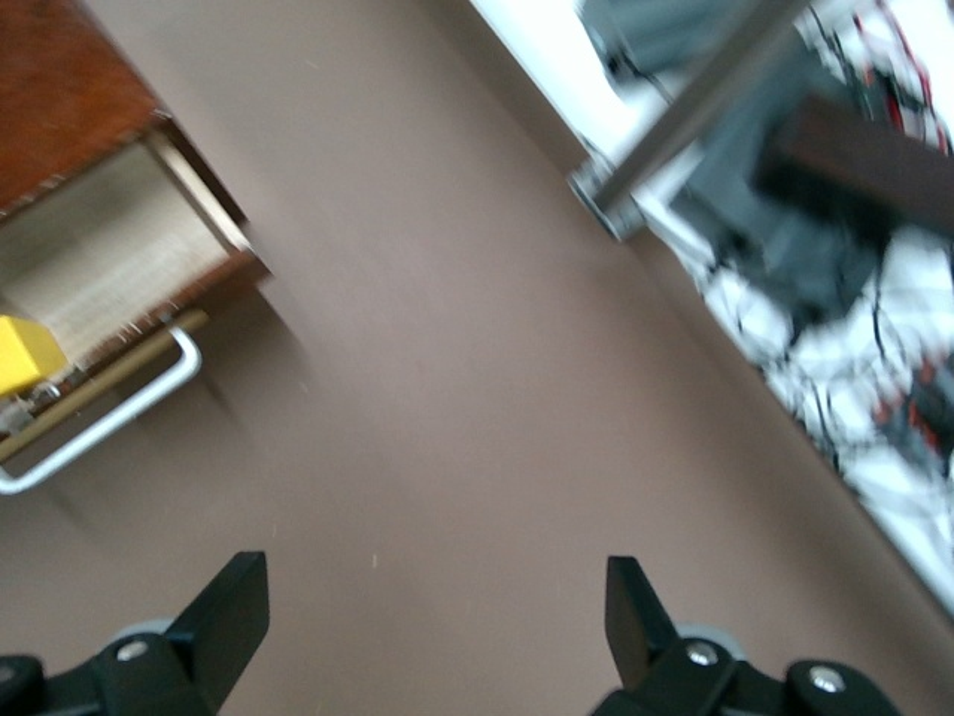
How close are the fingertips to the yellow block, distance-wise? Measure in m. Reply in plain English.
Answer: Close to 0.382 m.
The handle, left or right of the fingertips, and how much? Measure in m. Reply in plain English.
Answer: Roughly 0.218 m to the left for the handle.
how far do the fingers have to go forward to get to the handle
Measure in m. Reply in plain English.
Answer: I'd say 0.295 m.
